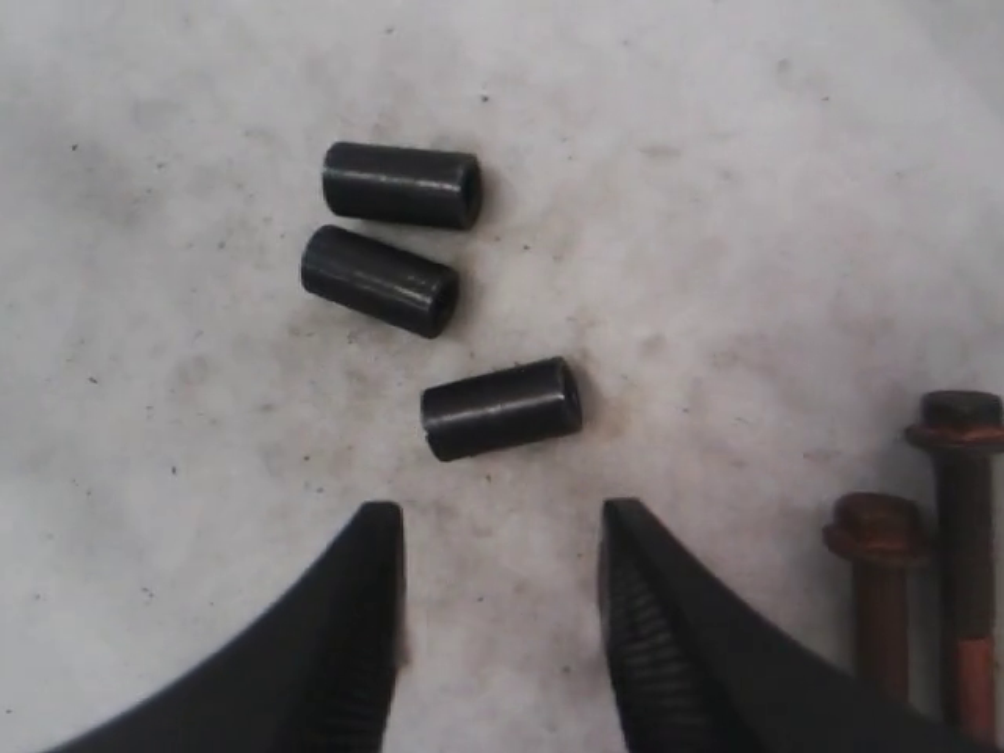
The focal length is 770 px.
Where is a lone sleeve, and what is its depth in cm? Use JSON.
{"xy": [502, 408], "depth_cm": 16.8}
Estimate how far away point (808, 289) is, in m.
0.166
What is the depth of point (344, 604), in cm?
8.4
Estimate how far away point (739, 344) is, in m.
0.170
